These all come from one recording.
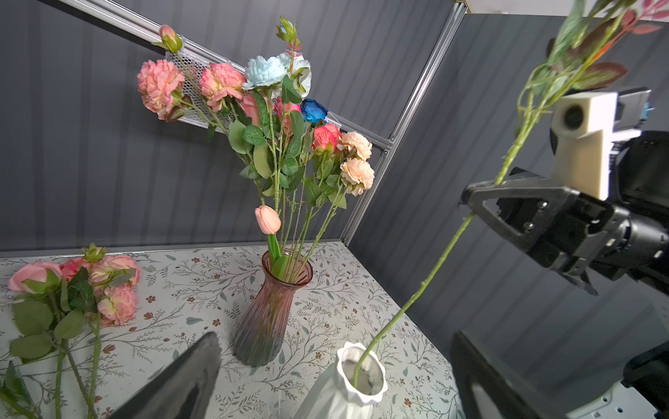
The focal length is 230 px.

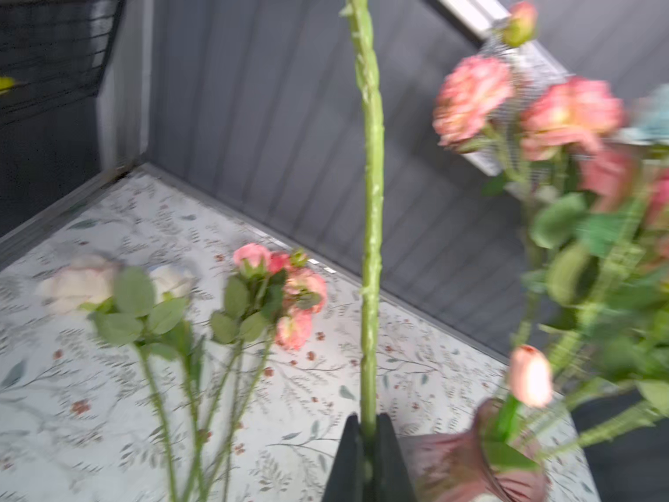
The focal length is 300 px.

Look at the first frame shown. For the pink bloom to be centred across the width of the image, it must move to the right.
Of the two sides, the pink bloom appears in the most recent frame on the right.
